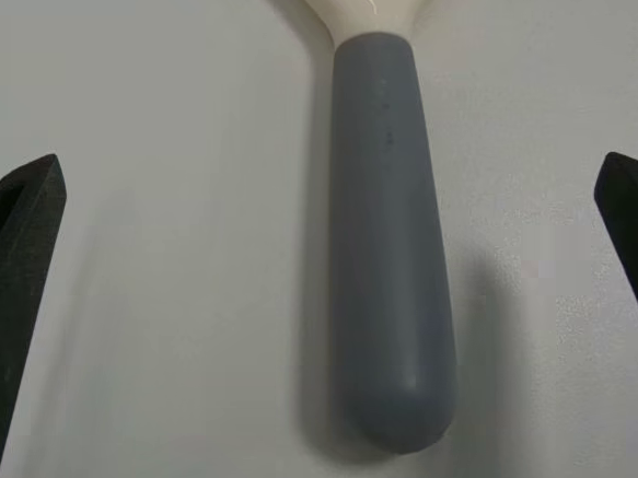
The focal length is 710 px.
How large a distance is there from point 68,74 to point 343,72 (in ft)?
0.220

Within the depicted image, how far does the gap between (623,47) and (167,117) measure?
0.369 feet

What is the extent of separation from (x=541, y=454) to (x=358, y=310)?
0.166 feet

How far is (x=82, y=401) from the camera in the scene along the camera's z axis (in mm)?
145

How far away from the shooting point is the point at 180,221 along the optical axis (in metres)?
0.157

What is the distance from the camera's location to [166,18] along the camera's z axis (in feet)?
0.563

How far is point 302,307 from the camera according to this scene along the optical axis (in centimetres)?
15.3

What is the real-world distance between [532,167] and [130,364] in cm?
10.0

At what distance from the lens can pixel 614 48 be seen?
0.175 m

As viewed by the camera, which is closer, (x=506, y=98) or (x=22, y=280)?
(x=22, y=280)

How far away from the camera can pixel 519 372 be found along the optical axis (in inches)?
5.97

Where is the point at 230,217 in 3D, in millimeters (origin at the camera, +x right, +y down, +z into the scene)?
(-20, -5, 158)

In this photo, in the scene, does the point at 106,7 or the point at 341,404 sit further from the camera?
the point at 106,7

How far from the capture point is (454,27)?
6.86 inches

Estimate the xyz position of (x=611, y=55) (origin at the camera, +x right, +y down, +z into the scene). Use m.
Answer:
(0.071, -0.045, 0.174)

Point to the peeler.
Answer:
[391, 243]

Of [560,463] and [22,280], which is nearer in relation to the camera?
[22,280]

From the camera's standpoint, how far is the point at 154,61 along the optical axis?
0.168 metres
